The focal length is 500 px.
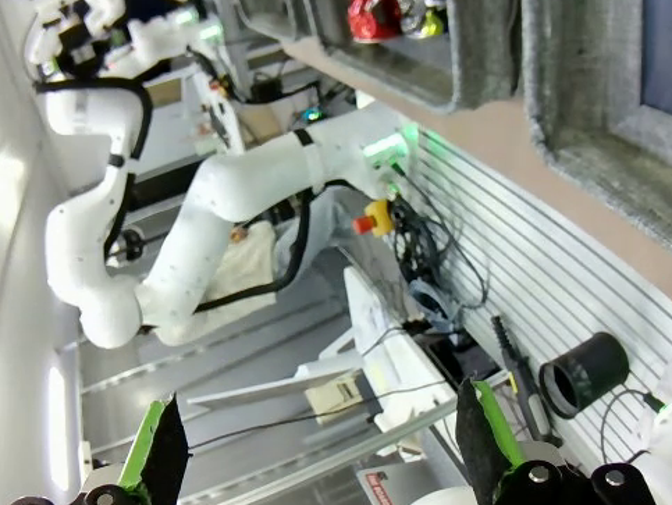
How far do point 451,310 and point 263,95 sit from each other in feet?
5.53

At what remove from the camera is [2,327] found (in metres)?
2.54

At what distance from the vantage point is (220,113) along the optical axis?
8.722 feet

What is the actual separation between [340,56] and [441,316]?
2.169 ft

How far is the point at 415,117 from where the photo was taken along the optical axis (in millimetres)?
608

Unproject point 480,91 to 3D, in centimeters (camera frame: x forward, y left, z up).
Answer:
(37.8, -11.5, 12.8)

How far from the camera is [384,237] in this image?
1.24 m

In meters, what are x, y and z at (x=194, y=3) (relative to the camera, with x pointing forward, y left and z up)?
(2.066, 0.631, 1.145)

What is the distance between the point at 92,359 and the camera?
3604mm

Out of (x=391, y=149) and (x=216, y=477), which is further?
(x=216, y=477)

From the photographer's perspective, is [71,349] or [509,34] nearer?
[509,34]

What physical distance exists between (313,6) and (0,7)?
468.5cm

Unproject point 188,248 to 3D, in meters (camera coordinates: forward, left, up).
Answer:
(0.892, 0.266, 0.008)

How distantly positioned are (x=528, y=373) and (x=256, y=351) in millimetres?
3138

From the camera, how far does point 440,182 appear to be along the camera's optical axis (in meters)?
0.90

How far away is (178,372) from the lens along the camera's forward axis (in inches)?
141.73

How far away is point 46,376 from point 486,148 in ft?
10.72

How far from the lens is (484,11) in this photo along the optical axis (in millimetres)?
342

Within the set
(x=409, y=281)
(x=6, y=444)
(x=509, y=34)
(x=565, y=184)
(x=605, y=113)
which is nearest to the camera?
(x=605, y=113)

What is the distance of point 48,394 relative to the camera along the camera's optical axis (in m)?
2.78

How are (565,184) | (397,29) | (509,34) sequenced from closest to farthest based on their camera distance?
(509,34), (565,184), (397,29)

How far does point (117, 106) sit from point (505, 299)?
723 millimetres
